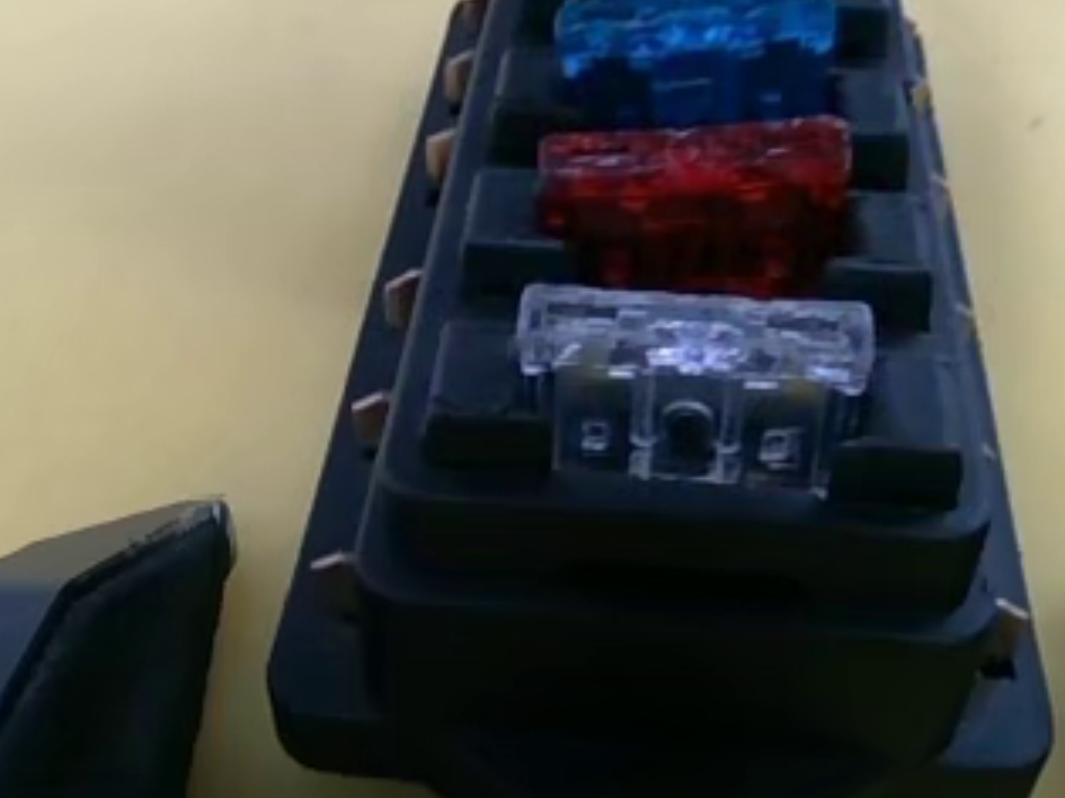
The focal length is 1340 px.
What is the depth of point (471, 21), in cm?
14.2
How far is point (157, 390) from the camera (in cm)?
11.8
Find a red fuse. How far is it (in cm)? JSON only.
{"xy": [667, 207], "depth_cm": 9.4}
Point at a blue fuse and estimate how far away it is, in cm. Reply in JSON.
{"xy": [698, 55], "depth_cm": 10.6}
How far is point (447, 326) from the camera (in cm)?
8.3
